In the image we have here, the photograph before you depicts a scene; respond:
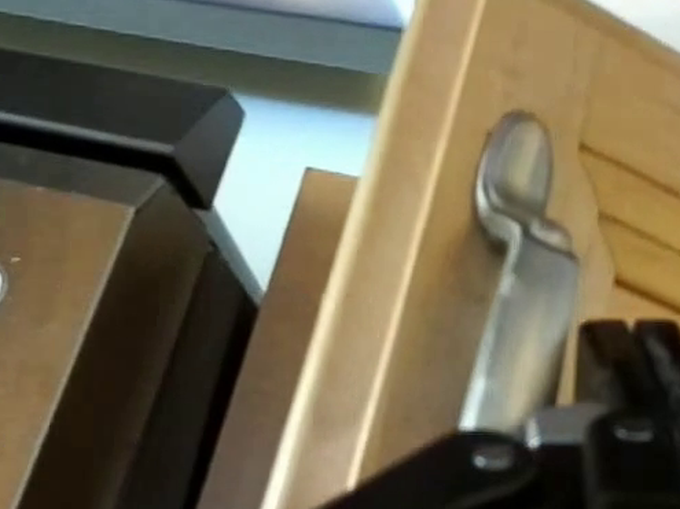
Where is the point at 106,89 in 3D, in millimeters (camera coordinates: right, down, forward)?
(-71, -50, 324)

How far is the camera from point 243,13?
2.198 ft

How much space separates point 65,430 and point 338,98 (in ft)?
1.733

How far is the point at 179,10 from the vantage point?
0.688m

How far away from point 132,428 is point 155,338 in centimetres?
2.7

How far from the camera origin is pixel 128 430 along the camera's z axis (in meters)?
0.297

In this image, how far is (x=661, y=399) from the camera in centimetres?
13.9

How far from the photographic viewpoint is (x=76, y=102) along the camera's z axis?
1.042ft

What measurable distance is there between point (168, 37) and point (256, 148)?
99mm

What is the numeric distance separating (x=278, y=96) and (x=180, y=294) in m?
0.472

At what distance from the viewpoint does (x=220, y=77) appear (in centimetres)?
78.5

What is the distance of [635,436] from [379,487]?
0.034m

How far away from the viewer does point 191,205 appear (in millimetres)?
323

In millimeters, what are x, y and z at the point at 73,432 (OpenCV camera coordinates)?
(-69, 47, 270)

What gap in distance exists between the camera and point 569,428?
131mm

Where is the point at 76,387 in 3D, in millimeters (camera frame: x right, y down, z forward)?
(-67, 35, 268)

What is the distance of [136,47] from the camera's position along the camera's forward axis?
0.779 m
